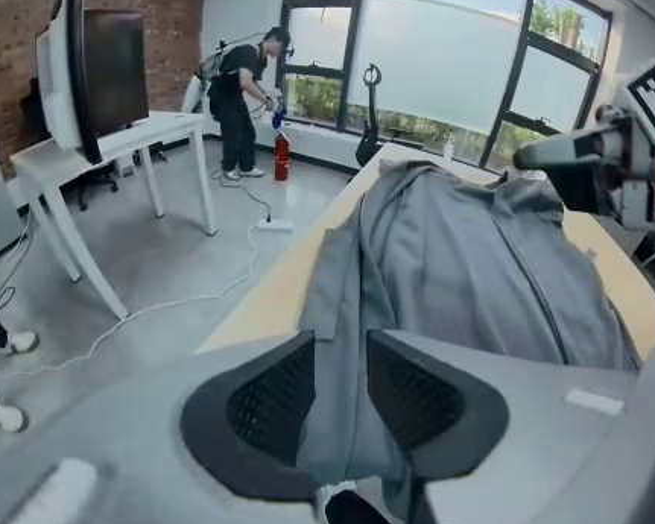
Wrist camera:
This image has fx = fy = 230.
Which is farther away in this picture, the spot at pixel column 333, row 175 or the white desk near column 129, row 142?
That's the spot at pixel column 333, row 175.
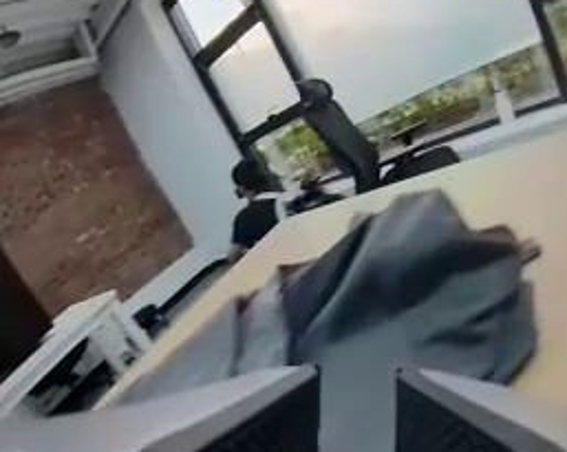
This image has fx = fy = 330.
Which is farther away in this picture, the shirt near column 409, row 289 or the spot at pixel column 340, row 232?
That's the spot at pixel column 340, row 232.
